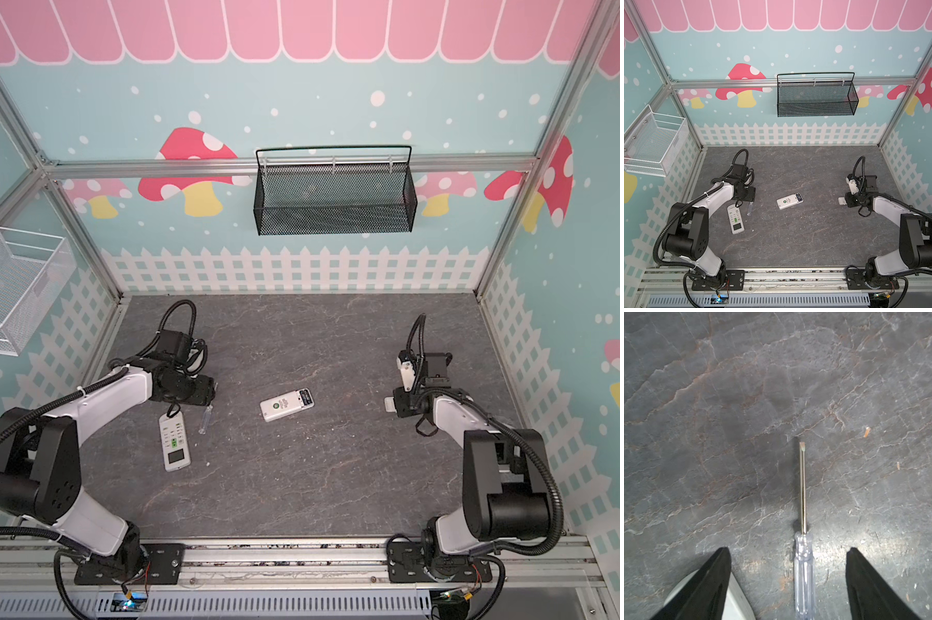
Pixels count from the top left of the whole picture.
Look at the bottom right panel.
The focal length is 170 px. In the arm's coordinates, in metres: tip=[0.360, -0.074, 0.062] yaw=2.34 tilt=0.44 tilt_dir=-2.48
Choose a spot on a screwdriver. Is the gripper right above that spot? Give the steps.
Screwdriver: at (803, 546)
Going straight down, the gripper lands at: (781, 522)
Offset right in the picture ~ 0.017 m
Offset up in the picture ~ -0.014 m
Picture right, in the arm's axes = (cos(yaw), sin(yaw)) = (cos(2.34), sin(2.34)) = (-0.696, 0.718)
Picture up, in the arm's axes = (-sin(yaw), cos(yaw)) = (-0.718, -0.696)
Move = offset right * picture right + offset up * picture up = 0.017 * (-0.696, 0.718) + (-0.014) * (-0.718, -0.696) = (-0.002, 0.022) m
Target = tip + move = (0.360, -0.074) + (-0.002, 0.022) = (0.358, -0.052) m
Length of the move = sqrt((-0.002)**2 + 0.022**2) = 0.022 m
Lined up (within 0.02 m)? 0.022 >= 0.02, so no
